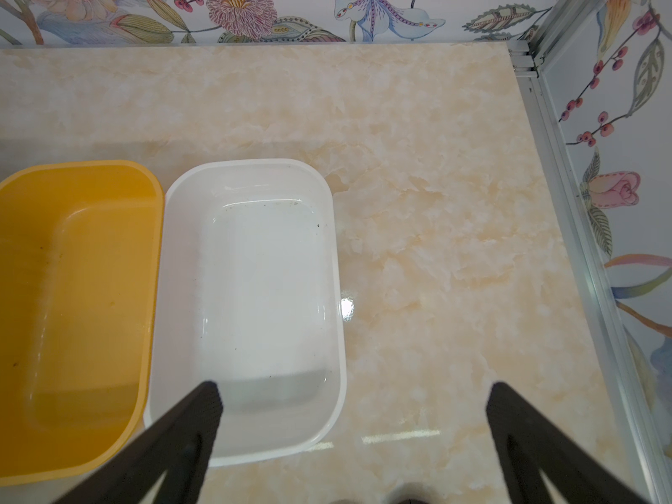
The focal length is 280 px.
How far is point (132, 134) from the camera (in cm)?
35.7
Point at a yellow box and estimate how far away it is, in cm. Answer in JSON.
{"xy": [69, 167], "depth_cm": 27.1}
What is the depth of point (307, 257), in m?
0.327
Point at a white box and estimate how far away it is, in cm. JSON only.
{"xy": [248, 163], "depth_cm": 28.6}
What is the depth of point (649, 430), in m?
0.345
